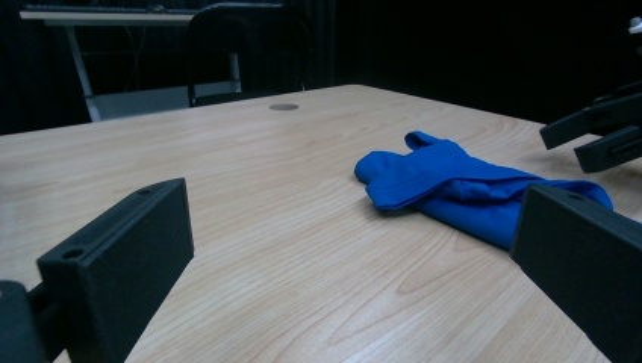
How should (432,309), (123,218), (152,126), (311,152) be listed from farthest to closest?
(152,126) → (311,152) → (432,309) → (123,218)

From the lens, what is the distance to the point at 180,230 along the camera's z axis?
3.33 inches

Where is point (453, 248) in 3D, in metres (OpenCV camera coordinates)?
(0.087, 0.044, 0.215)

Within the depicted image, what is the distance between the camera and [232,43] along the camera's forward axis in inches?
39.89

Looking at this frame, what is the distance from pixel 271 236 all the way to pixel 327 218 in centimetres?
4.6

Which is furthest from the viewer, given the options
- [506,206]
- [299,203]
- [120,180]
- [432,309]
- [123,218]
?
[120,180]

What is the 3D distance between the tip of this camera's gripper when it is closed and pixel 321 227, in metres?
0.126

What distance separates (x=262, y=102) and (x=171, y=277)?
21.30 inches

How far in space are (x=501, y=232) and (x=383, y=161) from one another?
117 millimetres

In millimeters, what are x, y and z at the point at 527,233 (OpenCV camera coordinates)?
(55, 14, 87)

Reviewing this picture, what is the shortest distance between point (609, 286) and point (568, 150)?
1.283ft

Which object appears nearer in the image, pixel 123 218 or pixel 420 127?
pixel 123 218

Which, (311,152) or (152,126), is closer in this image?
(311,152)

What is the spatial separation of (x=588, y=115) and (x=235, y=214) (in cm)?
34.1

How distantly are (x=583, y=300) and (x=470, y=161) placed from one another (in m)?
0.214

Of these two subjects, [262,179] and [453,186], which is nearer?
[453,186]

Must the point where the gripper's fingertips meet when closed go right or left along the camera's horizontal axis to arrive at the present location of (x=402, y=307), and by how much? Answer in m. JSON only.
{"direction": "right", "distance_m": 0.033}

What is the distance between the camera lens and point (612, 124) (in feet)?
1.004

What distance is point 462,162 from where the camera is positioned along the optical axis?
0.869 ft

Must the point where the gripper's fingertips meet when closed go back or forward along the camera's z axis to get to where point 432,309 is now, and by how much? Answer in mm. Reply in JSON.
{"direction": "forward", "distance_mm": 57}

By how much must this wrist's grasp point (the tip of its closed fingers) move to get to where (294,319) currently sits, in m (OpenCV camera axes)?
(-0.023, 0.062, 0.050)

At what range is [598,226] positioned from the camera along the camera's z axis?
2.63 inches

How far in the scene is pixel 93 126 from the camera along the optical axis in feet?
1.493

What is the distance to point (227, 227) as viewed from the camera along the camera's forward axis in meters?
0.236

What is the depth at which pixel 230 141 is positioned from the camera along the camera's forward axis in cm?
40.2

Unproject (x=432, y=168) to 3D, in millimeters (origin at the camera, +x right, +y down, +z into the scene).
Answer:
(87, -10, 256)

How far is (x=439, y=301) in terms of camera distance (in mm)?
175
